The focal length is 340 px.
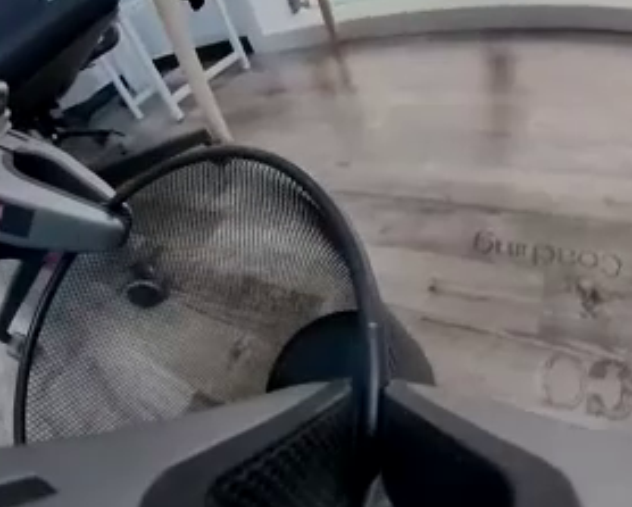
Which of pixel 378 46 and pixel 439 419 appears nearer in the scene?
pixel 439 419

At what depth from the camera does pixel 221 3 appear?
3.652 ft

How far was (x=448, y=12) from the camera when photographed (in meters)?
0.90

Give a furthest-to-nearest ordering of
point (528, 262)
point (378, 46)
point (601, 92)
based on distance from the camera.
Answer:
point (378, 46)
point (601, 92)
point (528, 262)

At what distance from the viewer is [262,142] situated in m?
0.83

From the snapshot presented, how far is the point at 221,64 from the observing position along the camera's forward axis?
1.22 m

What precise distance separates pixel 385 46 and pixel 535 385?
1.07 meters

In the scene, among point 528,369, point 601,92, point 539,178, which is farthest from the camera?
point 601,92

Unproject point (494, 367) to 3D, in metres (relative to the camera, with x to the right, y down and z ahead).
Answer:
(0.195, 0.132, 0.345)

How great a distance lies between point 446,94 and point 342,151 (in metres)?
0.29

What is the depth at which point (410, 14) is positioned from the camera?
0.96 m

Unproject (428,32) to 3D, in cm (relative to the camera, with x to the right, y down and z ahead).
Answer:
(35.9, -74.0, 97.3)

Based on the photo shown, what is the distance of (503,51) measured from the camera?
0.76m

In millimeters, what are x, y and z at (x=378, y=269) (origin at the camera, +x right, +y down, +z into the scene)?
(88, 23, 483)

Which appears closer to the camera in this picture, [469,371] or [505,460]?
[505,460]

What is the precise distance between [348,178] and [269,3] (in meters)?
1.24

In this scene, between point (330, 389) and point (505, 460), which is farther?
point (330, 389)

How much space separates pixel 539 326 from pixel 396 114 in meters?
0.55

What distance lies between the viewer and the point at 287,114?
89.2 centimetres

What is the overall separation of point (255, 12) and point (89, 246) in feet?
4.87

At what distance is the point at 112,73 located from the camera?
48.59 inches

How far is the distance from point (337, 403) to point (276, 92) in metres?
1.08

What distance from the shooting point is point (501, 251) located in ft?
1.40
